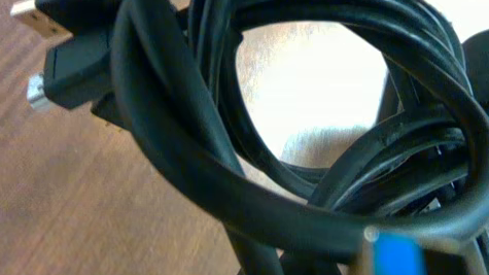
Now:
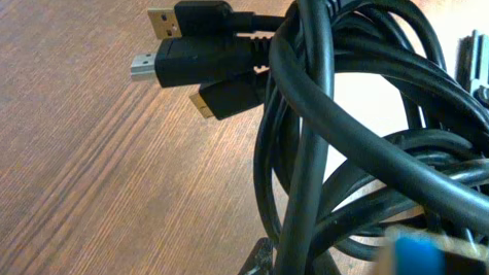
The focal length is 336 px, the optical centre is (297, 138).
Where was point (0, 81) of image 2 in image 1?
out of view
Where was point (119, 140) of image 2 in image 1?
[14, 88]
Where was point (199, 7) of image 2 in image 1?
moved
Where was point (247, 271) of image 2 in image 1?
on the gripper
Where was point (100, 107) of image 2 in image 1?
out of view
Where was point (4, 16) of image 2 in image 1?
out of view
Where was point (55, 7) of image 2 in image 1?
out of view
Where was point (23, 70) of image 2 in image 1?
out of view
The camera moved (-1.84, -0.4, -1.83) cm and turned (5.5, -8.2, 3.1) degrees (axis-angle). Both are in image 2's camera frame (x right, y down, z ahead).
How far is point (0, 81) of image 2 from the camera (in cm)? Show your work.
In image 1: out of view, so can't triangulate
Depth by eye ≈ 29.8 cm
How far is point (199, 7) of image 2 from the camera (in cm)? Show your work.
In image 1: it moved, so can't triangulate
Depth by eye ≈ 11.5 cm
